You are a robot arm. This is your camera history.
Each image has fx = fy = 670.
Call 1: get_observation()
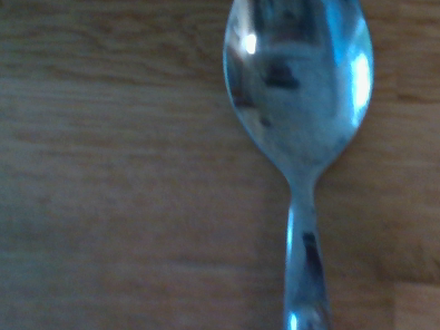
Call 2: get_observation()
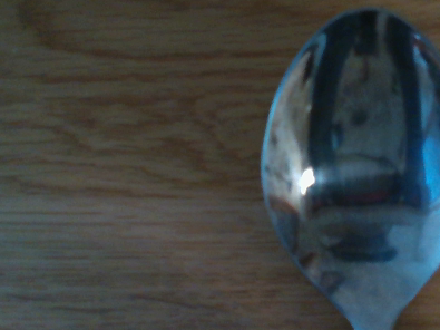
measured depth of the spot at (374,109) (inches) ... 5
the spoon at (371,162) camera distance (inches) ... 5
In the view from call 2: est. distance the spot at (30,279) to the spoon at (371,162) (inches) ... 3
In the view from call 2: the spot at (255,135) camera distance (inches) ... 6
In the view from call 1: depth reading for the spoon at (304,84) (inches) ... 7
